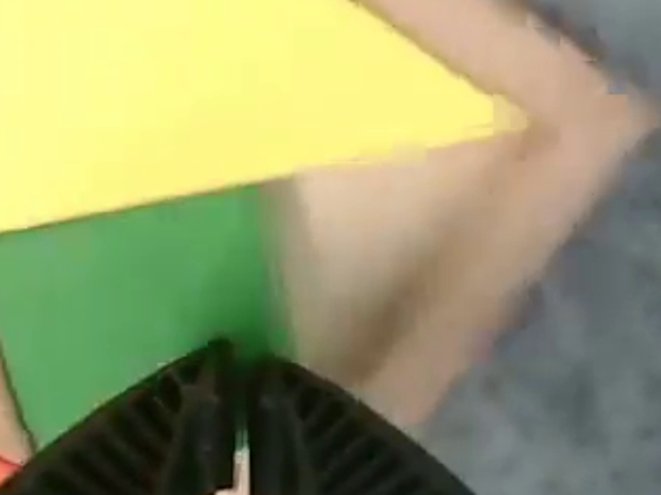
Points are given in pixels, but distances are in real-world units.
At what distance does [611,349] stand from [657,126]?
3.4cm

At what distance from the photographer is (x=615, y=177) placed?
132 millimetres

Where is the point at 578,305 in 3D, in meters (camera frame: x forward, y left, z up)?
(0.139, -0.035, -0.008)

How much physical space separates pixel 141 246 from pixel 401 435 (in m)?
0.040

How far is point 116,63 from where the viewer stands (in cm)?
11.1

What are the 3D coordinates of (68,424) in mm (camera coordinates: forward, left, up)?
(131, 36, -24)

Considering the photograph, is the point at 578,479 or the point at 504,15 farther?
the point at 578,479

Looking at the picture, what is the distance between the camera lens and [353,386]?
134 millimetres

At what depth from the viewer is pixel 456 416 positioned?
14.4 cm

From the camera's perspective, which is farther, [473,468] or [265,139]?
[473,468]

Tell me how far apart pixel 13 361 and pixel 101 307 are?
14 mm

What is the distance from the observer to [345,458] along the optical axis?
106 millimetres

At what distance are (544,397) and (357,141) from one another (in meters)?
0.053

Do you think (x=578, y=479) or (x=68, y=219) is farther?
(x=578, y=479)

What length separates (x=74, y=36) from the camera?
0.358ft

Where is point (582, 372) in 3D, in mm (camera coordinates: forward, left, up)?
(143, -37, -18)

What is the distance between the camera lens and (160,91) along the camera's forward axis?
0.112 metres

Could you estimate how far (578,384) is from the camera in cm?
14.4

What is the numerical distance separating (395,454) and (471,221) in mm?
35

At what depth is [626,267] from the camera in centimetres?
13.7

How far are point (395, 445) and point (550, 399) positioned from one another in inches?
1.74
